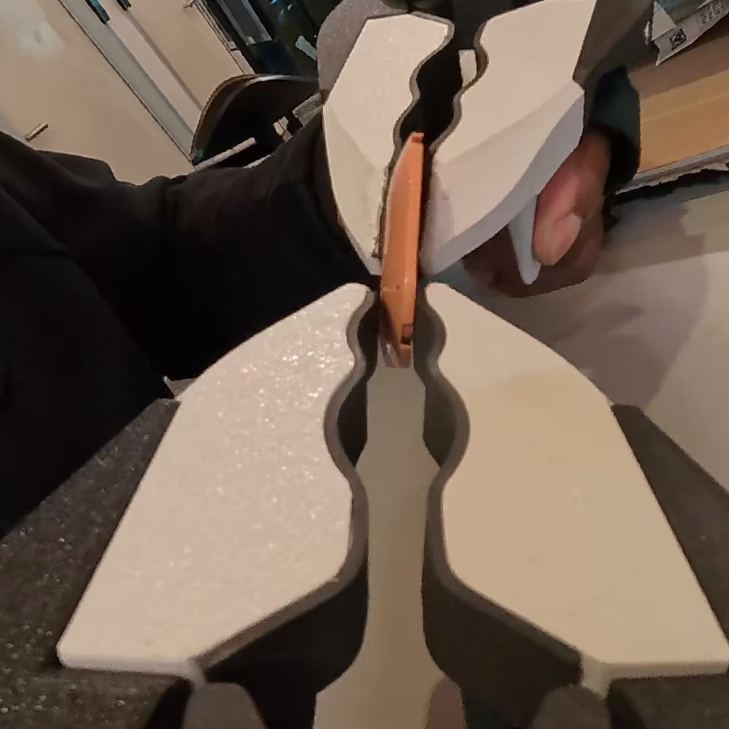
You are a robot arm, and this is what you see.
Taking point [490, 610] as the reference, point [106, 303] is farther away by 27cm.
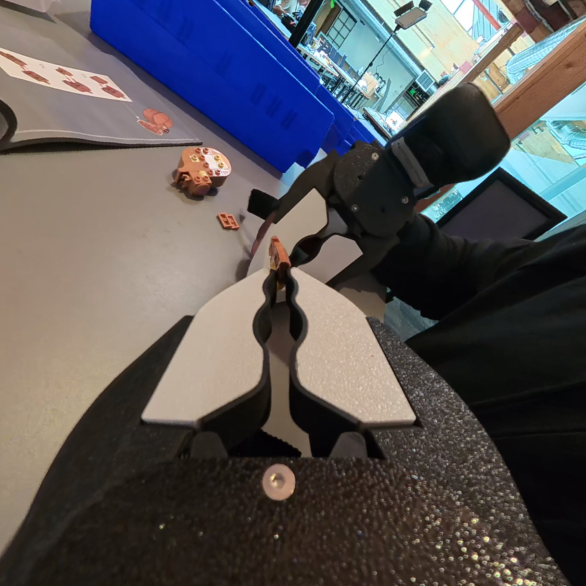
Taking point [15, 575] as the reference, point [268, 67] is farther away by 27cm.
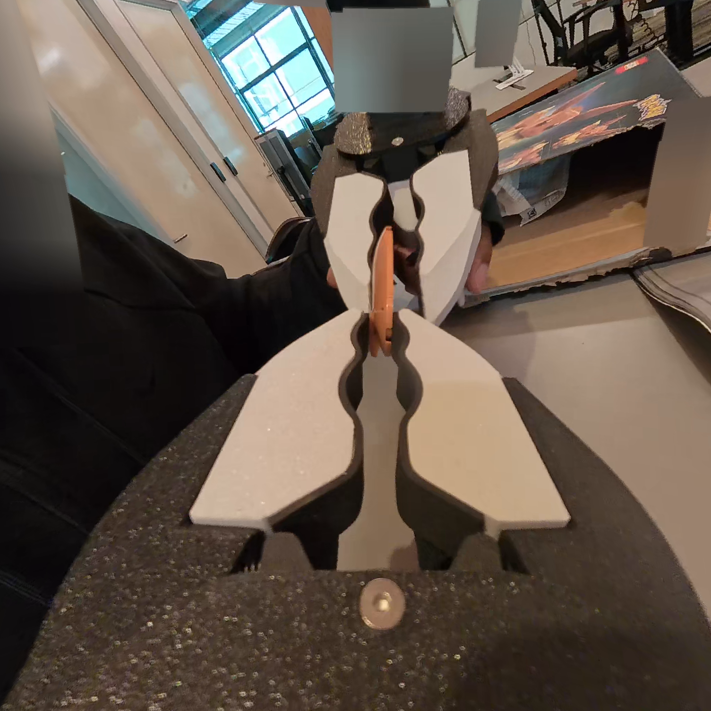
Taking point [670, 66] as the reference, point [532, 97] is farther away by 110cm.
